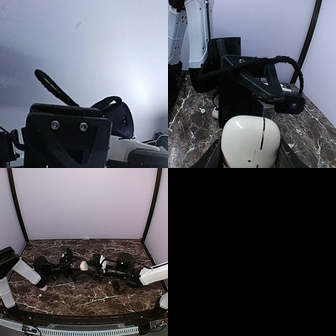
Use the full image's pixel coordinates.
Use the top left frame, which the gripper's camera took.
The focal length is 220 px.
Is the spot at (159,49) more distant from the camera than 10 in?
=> Yep
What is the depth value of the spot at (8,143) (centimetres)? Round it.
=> Around 49 cm.
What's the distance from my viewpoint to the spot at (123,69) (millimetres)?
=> It's about 795 mm away.
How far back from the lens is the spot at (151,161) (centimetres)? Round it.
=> The camera is 19 cm from the spot at (151,161).
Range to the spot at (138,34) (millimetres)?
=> That's 768 mm.
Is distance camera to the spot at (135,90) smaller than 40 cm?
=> Nope
